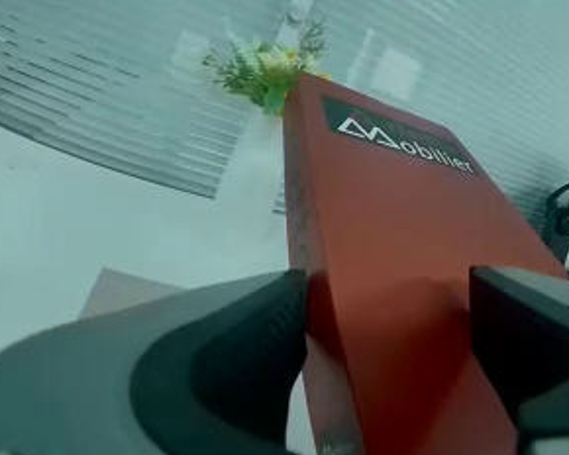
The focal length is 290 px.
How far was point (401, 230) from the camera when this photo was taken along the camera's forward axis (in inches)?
4.22

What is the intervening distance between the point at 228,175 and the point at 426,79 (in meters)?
0.427

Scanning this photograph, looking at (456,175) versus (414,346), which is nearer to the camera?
(414,346)

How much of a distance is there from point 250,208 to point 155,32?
1.070 ft

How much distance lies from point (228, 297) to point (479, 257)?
3.73 inches

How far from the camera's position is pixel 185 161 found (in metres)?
0.557

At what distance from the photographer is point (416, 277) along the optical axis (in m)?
0.100

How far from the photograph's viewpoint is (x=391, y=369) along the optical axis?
8.1 centimetres

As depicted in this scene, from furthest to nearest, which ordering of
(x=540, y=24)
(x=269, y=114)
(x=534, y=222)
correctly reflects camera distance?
(x=534, y=222)
(x=540, y=24)
(x=269, y=114)

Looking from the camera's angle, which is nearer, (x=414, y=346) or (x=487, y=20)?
(x=414, y=346)

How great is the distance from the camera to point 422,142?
5.51 inches

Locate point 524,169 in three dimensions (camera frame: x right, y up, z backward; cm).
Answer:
(65.9, 12.3, -63.9)

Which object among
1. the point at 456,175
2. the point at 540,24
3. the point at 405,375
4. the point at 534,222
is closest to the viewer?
the point at 405,375

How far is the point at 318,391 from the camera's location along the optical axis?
9.7 cm

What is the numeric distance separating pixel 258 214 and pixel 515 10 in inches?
26.88

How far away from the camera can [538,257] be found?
0.374 ft

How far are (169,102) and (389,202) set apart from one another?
49.4 centimetres

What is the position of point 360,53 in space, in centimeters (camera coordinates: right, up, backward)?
(12.5, 31.3, -46.3)

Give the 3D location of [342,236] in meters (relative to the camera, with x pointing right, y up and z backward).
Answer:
(0.019, -0.003, -0.103)

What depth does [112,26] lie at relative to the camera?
412 mm

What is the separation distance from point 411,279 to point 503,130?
0.716 metres

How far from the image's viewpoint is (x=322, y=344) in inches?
3.74

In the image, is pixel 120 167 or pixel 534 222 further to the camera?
pixel 534 222
